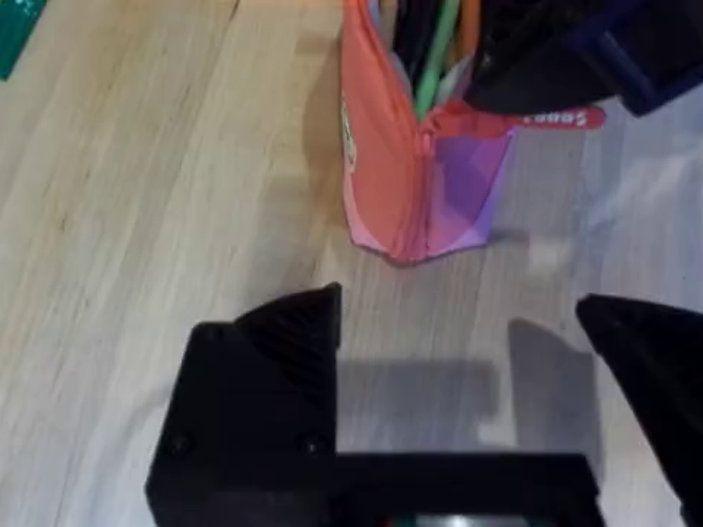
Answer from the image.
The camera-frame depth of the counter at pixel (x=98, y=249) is 0.30 meters.
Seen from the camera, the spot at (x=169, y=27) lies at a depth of 0.34 meters.
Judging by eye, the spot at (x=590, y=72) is 0.14 meters from the camera.
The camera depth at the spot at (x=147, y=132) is 0.32 meters.
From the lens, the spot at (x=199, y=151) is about 0.31 meters away.
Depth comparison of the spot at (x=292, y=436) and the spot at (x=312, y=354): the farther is the spot at (x=312, y=354).
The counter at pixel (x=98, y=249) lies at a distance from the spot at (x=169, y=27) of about 0.15 meters.
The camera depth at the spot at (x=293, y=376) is 0.15 meters.
